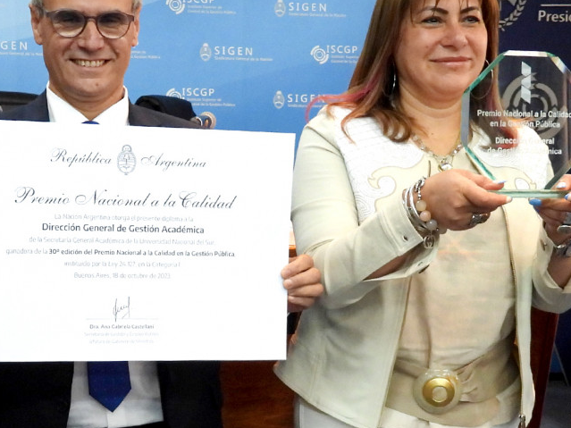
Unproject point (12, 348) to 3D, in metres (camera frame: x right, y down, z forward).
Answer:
(-0.39, 0.19, 1.42)

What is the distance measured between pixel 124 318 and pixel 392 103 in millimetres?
560

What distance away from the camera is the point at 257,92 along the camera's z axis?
534 cm

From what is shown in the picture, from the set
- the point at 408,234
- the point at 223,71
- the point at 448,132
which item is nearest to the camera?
the point at 408,234

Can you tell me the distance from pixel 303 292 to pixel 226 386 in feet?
3.36

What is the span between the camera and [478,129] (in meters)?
1.45

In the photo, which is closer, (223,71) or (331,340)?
(331,340)

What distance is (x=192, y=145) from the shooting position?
4.90 ft

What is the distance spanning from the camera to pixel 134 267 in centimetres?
149

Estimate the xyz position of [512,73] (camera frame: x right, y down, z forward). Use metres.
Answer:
(0.32, -0.20, 1.45)

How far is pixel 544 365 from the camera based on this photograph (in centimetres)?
244

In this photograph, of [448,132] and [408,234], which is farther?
[448,132]

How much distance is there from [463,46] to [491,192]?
0.32 metres

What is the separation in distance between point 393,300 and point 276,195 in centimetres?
24

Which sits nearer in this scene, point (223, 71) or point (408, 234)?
point (408, 234)

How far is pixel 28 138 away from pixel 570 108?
77 centimetres

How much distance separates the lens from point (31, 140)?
4.73 feet

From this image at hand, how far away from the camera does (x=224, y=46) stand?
5.30 meters

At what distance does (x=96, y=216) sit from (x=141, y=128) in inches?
5.7

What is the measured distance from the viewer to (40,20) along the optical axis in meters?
1.54

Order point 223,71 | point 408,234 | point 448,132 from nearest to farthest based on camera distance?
point 408,234 < point 448,132 < point 223,71

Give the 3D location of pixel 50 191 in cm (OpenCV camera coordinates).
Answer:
(-34, -3, 145)

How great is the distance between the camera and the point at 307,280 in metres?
1.51
